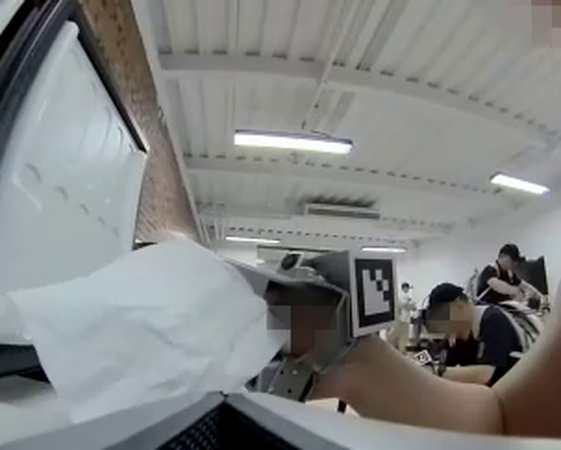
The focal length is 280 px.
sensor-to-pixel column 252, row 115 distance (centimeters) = 274
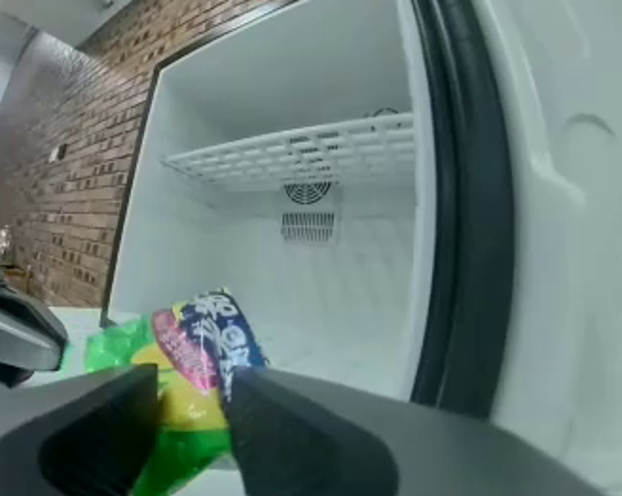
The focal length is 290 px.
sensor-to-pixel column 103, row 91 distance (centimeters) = 108
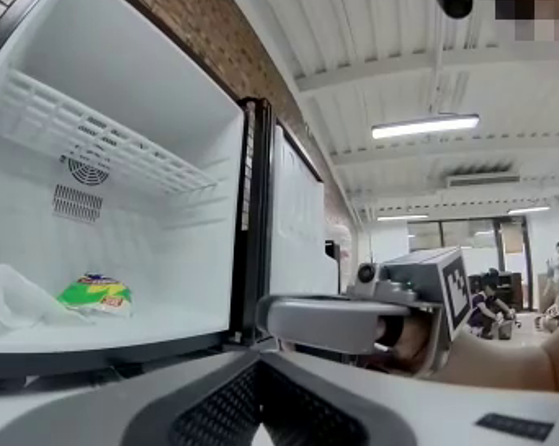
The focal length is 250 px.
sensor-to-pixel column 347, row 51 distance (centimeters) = 196
